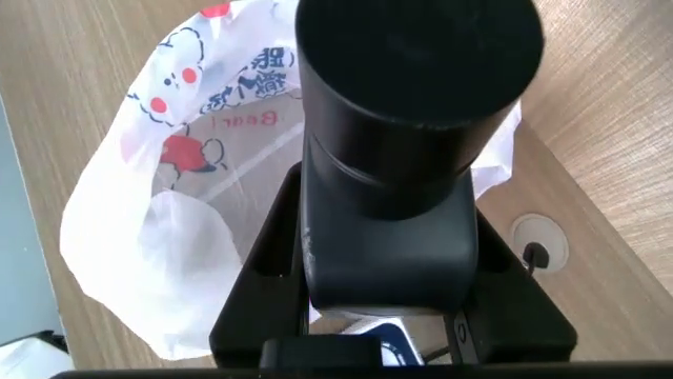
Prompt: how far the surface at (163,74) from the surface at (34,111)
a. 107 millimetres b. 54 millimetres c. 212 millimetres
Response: c

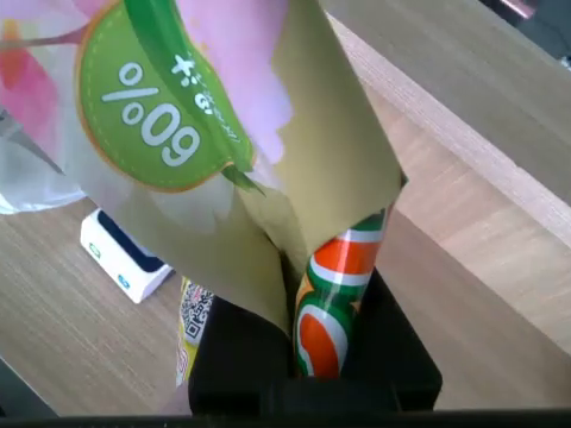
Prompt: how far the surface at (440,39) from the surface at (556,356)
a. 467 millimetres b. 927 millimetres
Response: a

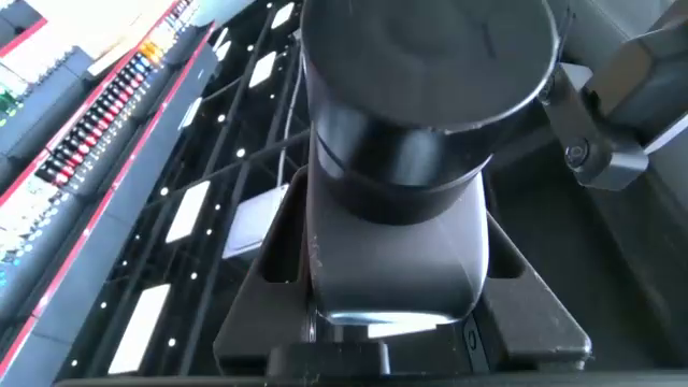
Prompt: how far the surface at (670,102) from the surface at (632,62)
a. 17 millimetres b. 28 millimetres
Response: b

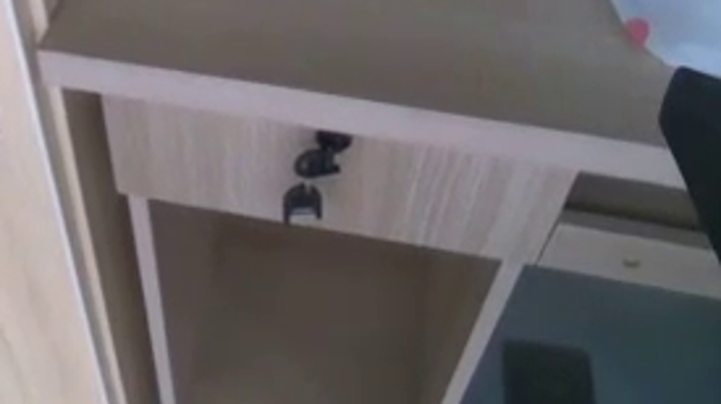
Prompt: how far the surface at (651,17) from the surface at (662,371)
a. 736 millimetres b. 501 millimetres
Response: a

